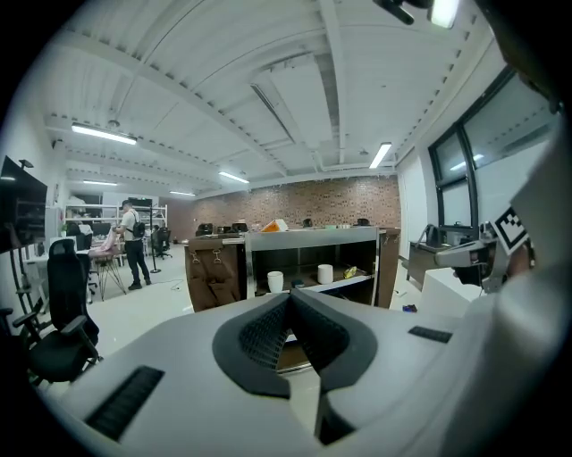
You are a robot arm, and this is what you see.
- Can you tell me whether the point at x=351, y=182 or the point at x=361, y=143 is closer to the camera?
- The point at x=361, y=143.
- From where the camera sits, does the point at x=268, y=203 lie nearer than the point at x=390, y=243? (Y/N)
- N.
- Find the brick wall and give the pixel.
- x=322, y=201
